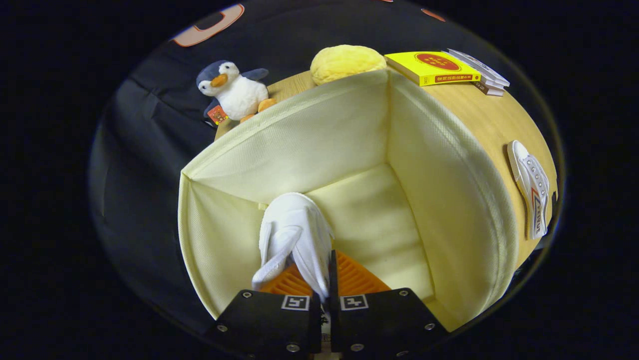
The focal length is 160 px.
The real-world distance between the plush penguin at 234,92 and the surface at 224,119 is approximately 3.5 inches.
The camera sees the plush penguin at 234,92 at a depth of 10.3 inches.
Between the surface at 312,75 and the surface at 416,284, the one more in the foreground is the surface at 416,284.
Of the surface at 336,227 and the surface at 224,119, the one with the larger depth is the surface at 224,119.
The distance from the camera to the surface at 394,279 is 7.3 inches.
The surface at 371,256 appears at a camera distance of 8.1 inches.
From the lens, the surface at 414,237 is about 7.6 inches away.
